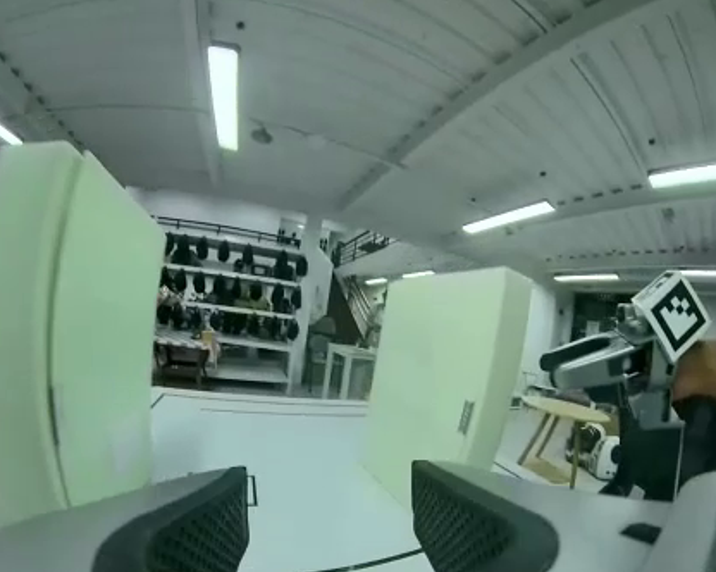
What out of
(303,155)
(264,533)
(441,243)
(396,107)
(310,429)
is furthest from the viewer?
(441,243)

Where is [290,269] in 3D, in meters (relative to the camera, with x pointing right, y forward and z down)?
(-0.872, 3.324, -0.228)

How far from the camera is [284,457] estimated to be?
1.204 feet

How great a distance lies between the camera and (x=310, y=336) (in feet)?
12.844

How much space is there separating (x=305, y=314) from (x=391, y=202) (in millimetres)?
2108

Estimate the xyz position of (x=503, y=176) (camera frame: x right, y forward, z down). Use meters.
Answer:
(1.644, 2.803, -1.279)

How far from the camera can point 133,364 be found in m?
0.214

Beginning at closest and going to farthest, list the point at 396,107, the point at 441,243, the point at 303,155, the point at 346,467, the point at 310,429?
1. the point at 346,467
2. the point at 310,429
3. the point at 396,107
4. the point at 303,155
5. the point at 441,243

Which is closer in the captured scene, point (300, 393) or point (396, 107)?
point (396, 107)

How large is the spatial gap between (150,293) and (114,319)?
0.322ft

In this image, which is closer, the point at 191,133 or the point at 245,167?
the point at 191,133

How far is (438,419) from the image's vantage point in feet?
0.980

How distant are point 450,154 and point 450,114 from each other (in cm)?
70.0

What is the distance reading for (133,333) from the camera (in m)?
0.216

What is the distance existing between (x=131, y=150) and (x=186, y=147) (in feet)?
2.742

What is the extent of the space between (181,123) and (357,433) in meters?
3.318

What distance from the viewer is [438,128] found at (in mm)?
2123

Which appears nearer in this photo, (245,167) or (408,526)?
(408,526)

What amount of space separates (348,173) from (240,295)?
6.743 ft

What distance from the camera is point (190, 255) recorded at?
279.5 centimetres

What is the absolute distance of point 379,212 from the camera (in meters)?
4.383

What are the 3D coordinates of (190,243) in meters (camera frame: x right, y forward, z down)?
(-1.978, 2.782, -0.579)

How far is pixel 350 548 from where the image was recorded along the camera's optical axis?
0.636 ft
